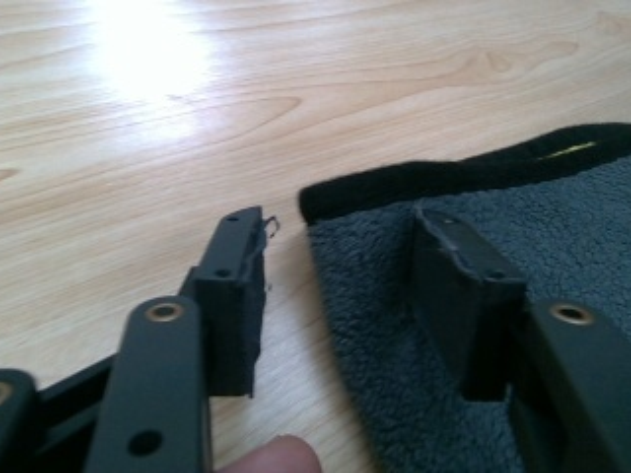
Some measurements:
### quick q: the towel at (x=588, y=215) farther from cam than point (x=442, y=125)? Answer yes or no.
No

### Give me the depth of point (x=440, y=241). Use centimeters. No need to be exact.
9 cm

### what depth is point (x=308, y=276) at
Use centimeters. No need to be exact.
11 cm

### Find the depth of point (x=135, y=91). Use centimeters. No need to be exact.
15 cm

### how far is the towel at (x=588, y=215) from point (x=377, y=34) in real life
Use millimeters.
119 mm

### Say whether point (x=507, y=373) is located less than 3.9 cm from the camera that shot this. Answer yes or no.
No

